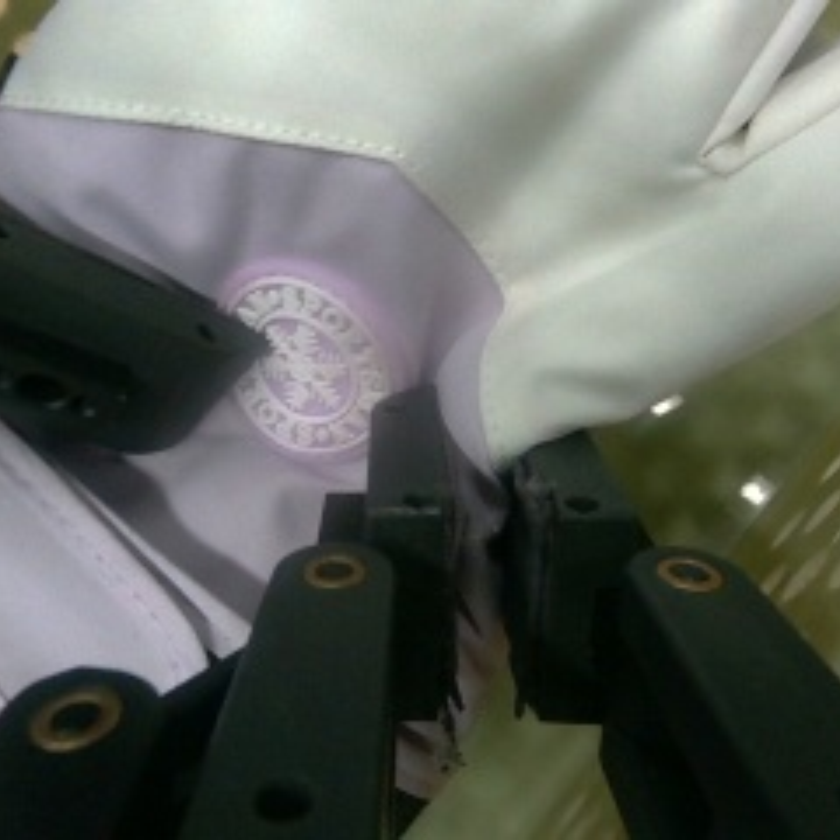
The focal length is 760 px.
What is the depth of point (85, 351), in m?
0.081
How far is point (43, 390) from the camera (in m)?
0.081
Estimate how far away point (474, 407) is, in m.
0.090
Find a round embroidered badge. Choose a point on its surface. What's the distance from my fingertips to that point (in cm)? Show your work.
Where the fingertips would meet: pixel (451, 463), depth ≈ 11.2 cm
Round embroidered badge: pixel (313, 390), depth ≈ 9.4 cm
Ahead = object depth - fingertip depth = 9.4 - 11.2 = -1.8 cm
Right of the fingertips ≈ -1.8 cm
Down from the fingertips ≈ -1.0 cm
Straight-line distance = √(ahead² + right² + down²) = √((-1.8)² + (-1.8)² + (-1.0)²) = 2.7 cm
